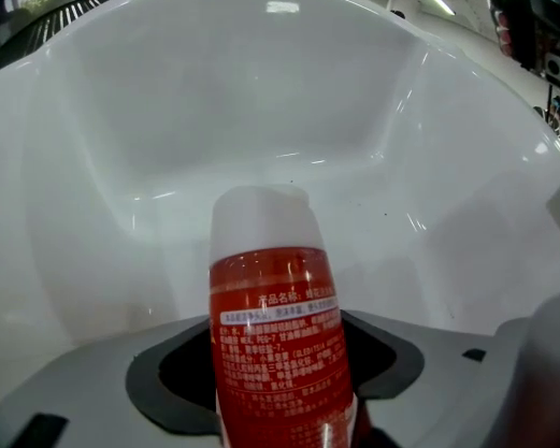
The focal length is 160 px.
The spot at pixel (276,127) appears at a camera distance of 0.108 metres.
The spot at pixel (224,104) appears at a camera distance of 0.088 metres.
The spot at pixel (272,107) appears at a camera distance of 0.097 metres.
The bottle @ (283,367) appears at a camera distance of 0.056 metres.
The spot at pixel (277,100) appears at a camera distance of 0.094 metres.
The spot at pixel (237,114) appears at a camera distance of 0.095 metres.
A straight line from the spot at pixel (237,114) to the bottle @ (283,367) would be 0.143 metres long.
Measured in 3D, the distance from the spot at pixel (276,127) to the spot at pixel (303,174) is 0.046 metres.
